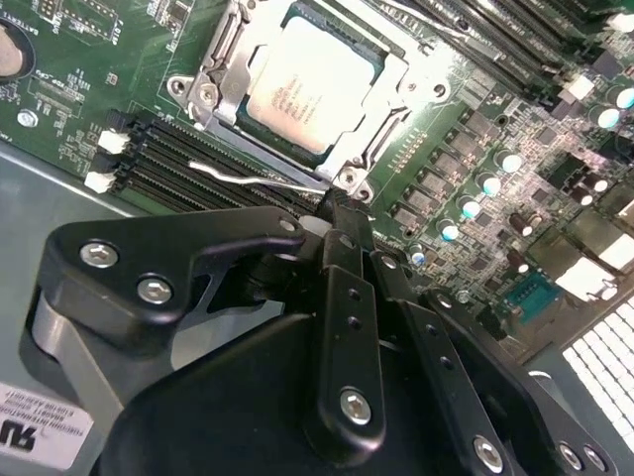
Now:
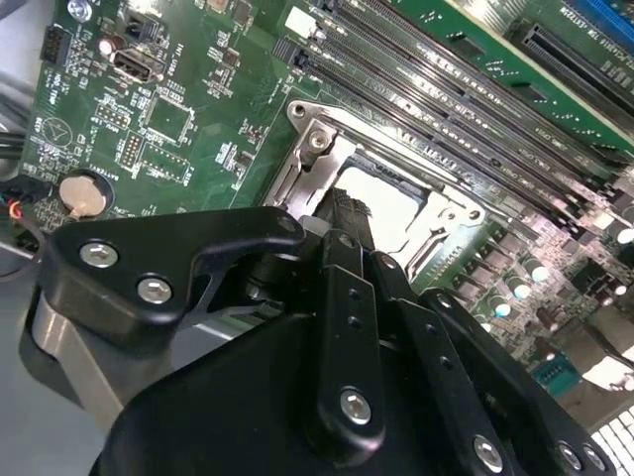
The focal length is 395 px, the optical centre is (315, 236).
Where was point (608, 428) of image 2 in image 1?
[582, 342]
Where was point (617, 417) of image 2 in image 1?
[592, 329]
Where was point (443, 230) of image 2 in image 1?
[404, 108]
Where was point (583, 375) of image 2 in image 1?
[557, 282]
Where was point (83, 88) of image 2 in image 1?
out of view
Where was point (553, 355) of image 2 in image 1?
[526, 266]
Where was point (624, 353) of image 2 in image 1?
[603, 255]
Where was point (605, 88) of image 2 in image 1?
out of view
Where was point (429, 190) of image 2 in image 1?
[386, 53]
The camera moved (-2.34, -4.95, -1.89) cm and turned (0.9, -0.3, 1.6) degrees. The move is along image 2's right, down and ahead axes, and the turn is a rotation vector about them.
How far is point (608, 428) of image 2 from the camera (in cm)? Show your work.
Same point in image 1: (582, 342)
Lens distortion: small
With the camera's turn undone = (582, 342) rotated by (-0.9, 0.3, -1.6) degrees = (589, 341)
Shift in y = 341 - 428 = -87 px
Pixels from centre = 341 - 236 = 105 px
Depth = (focal length * move down - pixels from centre * move ahead) / shift = (395 * (-4.95) - 105 * (-1.89)) / (-87) = (-1955.25 - (-198.45)) / (-87) = -1756.8 / (-87) = 20.2 cm
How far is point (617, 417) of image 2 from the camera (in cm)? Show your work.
Same point in image 1: (592, 329)
Lens distortion: small
With the camera's turn undone = (592, 329) rotated by (-0.9, 0.3, -1.6) degrees = (599, 328)
Shift in y = 328 - 417 = -89 px
Pixels from centre = 328 - 236 = 92 px
Depth = (focal length * move down - pixels from centre * move ahead) / shift = (395 * (-4.95) - 92 * (-1.89)) / (-89) = (-1955.25 - (-173.88)) / (-89) = -1781.37 / (-89) = 20.0 cm
